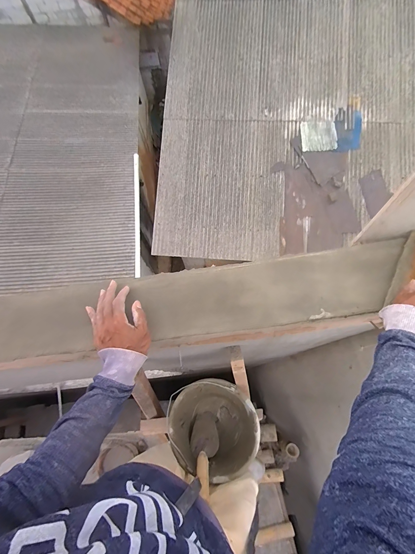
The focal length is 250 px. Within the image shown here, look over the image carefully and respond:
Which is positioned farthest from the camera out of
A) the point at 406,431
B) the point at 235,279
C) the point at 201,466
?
the point at 201,466

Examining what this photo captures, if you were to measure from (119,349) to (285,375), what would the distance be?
1.95 metres

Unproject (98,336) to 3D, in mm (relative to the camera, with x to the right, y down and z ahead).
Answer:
(-194, 106, 440)

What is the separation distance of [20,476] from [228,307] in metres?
0.38

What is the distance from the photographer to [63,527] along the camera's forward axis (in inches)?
10.01

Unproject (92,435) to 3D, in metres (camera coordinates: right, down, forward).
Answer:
(-0.170, 0.234, 0.368)

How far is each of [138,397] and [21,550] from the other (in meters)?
0.62

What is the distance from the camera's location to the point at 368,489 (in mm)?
260

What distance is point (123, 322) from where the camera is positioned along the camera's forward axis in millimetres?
433

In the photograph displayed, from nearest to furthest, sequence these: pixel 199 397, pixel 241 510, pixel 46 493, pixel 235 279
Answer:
1. pixel 46 493
2. pixel 235 279
3. pixel 241 510
4. pixel 199 397

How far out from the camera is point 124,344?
0.42 meters

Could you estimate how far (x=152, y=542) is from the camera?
0.945 ft

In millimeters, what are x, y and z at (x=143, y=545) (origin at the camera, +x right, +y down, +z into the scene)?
(-71, 298, 275)

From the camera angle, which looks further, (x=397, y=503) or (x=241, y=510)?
(x=241, y=510)

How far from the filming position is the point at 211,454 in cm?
75.5

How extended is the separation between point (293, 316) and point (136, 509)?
0.38 m

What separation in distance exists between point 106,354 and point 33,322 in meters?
0.18

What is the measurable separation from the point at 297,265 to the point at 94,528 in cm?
48.5

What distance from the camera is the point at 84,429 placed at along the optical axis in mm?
363

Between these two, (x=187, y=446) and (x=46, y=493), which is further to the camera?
(x=187, y=446)

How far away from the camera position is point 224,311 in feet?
1.56

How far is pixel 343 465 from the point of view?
0.947 ft

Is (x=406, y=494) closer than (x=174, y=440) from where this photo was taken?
Yes
